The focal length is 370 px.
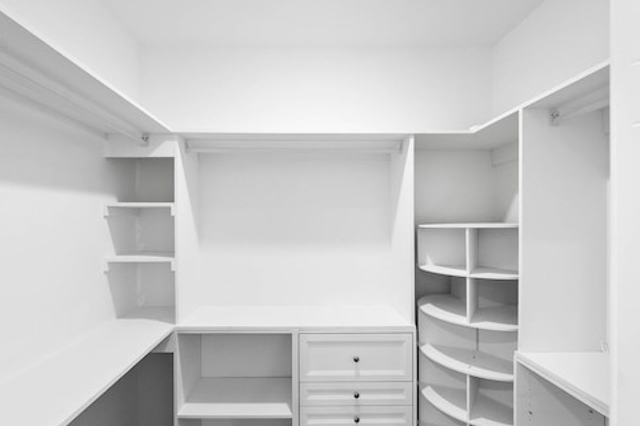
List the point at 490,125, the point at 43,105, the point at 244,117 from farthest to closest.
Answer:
1. the point at 244,117
2. the point at 490,125
3. the point at 43,105

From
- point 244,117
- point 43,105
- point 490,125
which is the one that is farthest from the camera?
point 244,117

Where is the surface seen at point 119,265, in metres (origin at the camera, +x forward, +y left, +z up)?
(1.94, 1.10, -0.29)

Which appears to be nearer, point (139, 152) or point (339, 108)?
point (139, 152)

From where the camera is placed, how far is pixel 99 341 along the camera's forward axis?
5.14 ft

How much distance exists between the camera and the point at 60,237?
1460 millimetres

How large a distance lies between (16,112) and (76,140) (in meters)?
0.36

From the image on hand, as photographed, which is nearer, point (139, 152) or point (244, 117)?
point (139, 152)

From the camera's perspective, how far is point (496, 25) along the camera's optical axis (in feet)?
6.77

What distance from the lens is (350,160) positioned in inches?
88.4

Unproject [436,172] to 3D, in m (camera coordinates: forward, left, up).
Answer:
(2.25, -0.68, 0.24)

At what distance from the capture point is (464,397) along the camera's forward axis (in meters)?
1.89

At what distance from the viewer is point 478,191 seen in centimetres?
226

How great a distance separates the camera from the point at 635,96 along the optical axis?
0.42 m

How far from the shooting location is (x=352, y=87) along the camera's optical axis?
7.28ft

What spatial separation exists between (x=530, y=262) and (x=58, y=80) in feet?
5.93

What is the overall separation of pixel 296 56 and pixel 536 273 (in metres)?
1.67

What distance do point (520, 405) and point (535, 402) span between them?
2.2 inches

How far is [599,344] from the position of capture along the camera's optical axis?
58.9 inches

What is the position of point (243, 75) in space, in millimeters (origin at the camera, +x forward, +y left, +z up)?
(2174, 458, 808)

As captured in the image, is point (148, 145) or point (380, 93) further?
point (380, 93)

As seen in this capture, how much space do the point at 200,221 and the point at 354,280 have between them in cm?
98

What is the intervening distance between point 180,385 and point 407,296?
124 cm
